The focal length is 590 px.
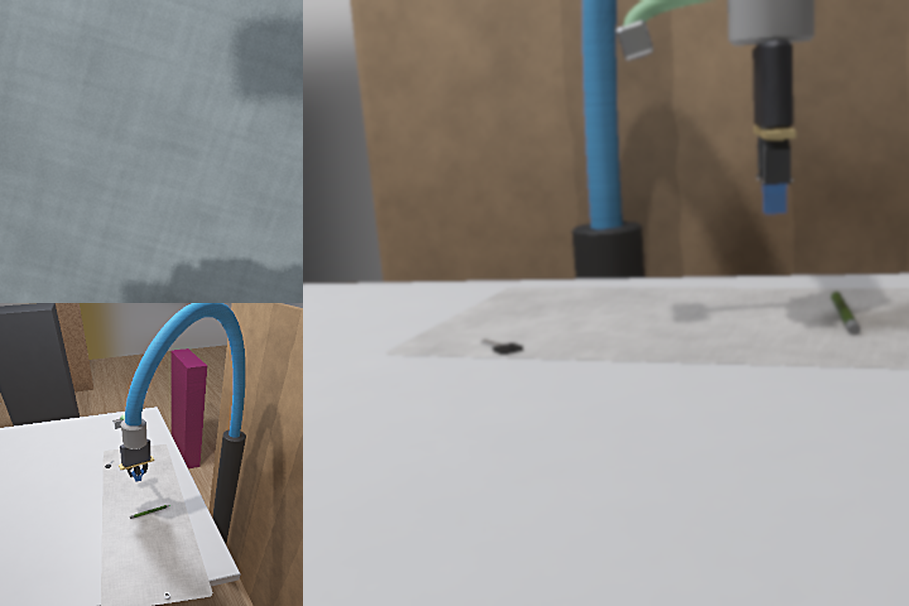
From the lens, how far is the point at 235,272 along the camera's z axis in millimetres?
236

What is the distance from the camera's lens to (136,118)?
22.0 centimetres

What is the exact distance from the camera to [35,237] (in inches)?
9.30

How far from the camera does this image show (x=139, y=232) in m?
0.233

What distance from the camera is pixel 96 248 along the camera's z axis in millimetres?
236

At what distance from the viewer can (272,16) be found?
207mm

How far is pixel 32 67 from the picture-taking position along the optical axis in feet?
0.711

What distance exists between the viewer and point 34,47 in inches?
8.45
